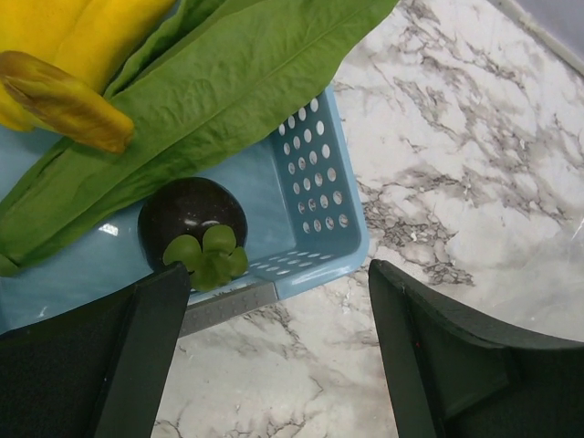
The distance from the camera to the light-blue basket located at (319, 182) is 238 millimetres.
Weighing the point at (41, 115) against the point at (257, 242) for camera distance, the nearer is the point at (41, 115).
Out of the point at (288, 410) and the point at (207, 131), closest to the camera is the point at (207, 131).
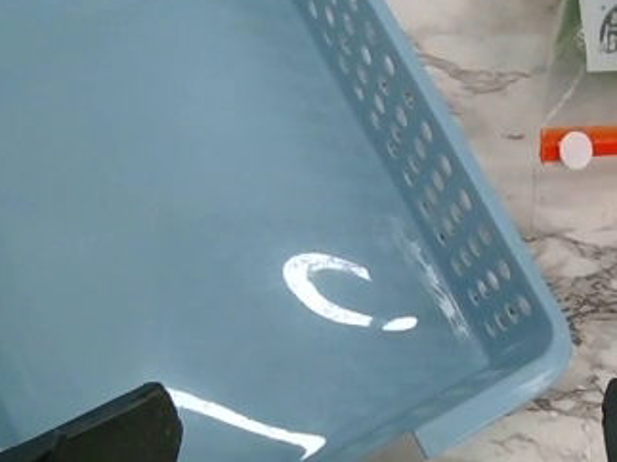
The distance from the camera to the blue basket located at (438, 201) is 302 millimetres.
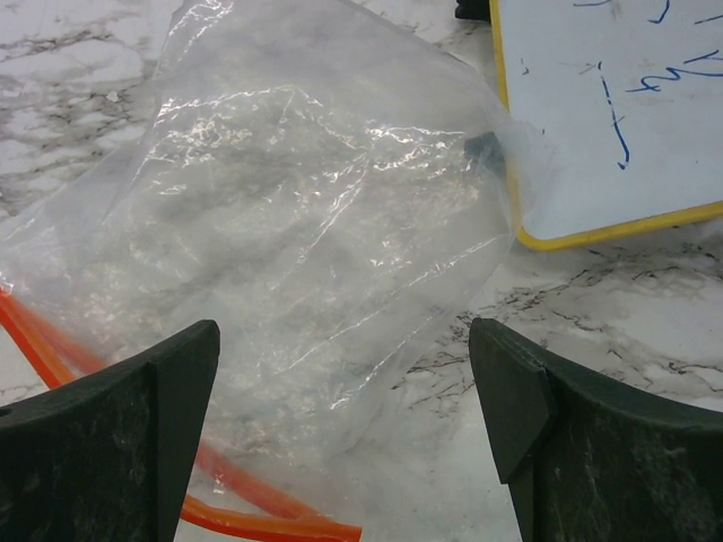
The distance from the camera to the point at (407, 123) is 326 millimetres.
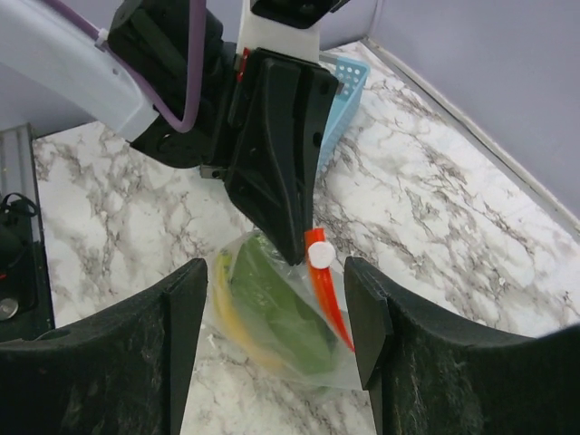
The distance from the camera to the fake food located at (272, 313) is 249 millimetres.
